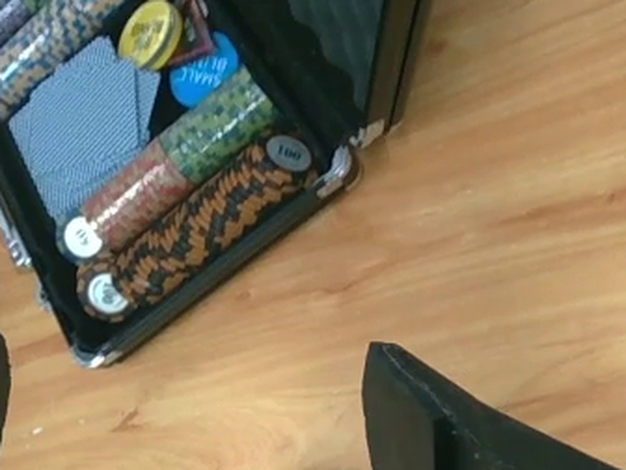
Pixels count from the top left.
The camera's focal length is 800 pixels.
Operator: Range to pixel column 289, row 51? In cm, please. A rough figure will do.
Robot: 45 centimeters
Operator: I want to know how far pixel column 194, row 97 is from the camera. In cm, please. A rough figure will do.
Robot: 51 centimeters
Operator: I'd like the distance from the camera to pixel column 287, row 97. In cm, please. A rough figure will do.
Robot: 45 centimeters
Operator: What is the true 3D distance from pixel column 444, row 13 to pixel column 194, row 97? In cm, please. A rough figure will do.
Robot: 16 centimeters
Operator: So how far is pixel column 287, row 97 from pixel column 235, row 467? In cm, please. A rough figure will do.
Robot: 21 centimeters
